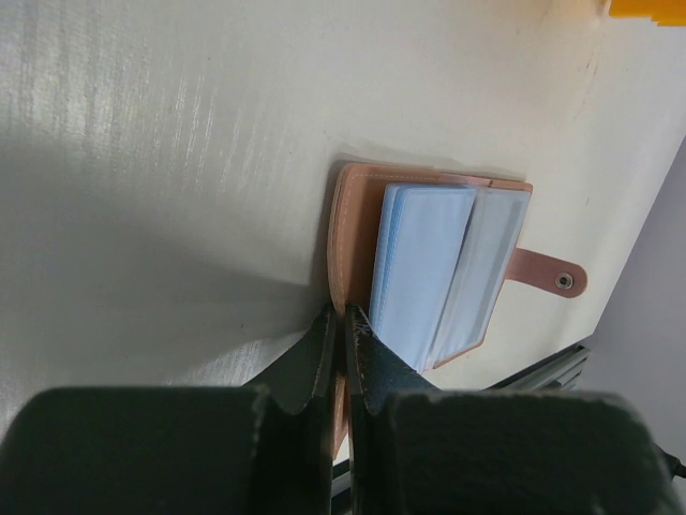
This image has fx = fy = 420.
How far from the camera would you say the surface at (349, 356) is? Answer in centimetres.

9.6cm

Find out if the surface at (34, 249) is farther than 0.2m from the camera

no

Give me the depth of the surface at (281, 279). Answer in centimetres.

13.1cm

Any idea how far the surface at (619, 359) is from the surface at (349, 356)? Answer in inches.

29.9in

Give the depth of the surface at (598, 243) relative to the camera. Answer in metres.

0.461m

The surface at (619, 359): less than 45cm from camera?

no

